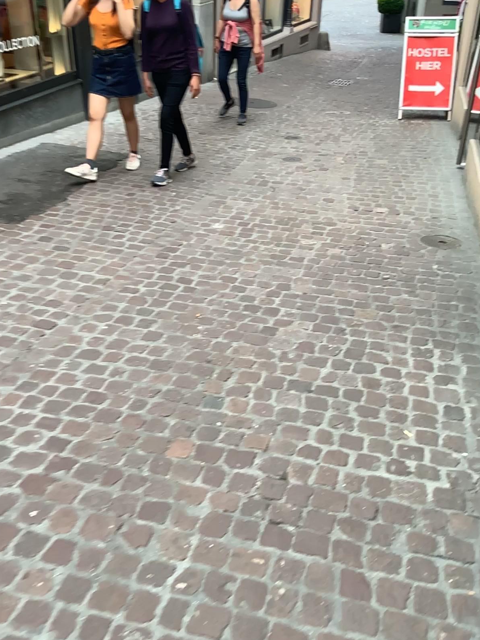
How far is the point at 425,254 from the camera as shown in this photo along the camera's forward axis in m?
4.05

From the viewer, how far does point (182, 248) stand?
159 inches

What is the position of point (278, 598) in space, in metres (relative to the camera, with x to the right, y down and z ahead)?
(0.10, 0.76, 1.73)

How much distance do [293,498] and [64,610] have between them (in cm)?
78

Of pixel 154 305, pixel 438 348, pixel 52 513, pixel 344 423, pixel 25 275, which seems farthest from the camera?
pixel 25 275

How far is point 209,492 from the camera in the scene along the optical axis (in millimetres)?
2114

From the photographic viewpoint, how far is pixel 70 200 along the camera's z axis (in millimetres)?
4742

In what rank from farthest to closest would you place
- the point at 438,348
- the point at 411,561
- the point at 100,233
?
1. the point at 100,233
2. the point at 438,348
3. the point at 411,561

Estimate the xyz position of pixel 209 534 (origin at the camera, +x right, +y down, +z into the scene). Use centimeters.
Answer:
(-9, 65, 195)

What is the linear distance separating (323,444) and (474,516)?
572 millimetres

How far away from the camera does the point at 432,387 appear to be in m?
2.68

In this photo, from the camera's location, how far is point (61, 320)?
3.17m

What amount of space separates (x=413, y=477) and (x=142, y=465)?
93 cm

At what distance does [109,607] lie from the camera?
5.58 feet

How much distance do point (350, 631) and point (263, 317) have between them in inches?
70.7

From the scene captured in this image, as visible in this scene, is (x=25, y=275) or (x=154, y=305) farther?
(x=25, y=275)

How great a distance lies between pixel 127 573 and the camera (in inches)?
71.0

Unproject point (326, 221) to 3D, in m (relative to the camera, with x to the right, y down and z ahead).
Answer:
(0.62, -0.70, 4.58)

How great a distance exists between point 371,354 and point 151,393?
1019mm

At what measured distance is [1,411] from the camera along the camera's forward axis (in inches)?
98.0

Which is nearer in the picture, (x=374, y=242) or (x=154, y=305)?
(x=154, y=305)

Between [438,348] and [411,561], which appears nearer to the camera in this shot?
[411,561]

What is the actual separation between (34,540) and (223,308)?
1.67m
